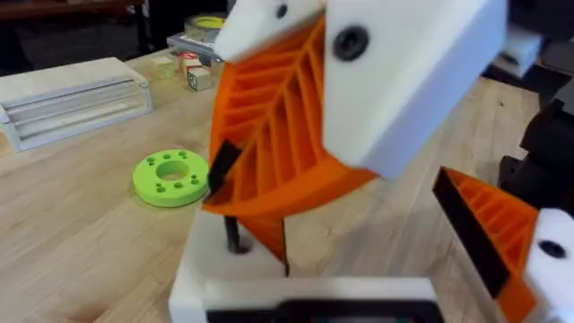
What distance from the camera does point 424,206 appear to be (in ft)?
1.390

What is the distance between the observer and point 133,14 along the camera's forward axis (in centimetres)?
335.1

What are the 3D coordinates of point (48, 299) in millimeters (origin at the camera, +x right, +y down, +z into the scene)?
(-200, 114, 277)

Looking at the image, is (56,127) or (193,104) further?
(193,104)

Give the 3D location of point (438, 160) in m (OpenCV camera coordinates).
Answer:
(0.241, -0.007, 0.512)

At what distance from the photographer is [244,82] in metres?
0.160

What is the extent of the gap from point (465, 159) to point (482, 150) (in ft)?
0.168

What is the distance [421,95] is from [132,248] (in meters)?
0.316

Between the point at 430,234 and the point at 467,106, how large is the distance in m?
0.417

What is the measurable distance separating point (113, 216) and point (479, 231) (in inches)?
13.55

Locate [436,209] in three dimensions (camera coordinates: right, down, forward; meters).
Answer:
(0.196, 0.058, 0.422)

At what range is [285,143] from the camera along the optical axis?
0.134 m

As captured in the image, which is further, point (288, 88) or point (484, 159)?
point (484, 159)

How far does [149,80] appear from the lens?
0.605 m

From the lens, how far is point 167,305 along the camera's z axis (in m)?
0.284

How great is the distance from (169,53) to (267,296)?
2.358ft

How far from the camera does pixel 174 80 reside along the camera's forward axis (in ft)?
2.022

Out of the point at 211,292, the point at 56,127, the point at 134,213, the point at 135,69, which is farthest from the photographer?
the point at 135,69

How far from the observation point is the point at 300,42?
5.60 inches

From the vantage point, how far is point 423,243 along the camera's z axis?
374 mm

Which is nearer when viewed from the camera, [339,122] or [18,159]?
[339,122]

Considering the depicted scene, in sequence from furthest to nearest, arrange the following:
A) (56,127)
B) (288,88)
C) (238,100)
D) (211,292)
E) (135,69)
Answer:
1. (135,69)
2. (56,127)
3. (238,100)
4. (288,88)
5. (211,292)

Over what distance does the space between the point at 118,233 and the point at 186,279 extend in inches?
10.24
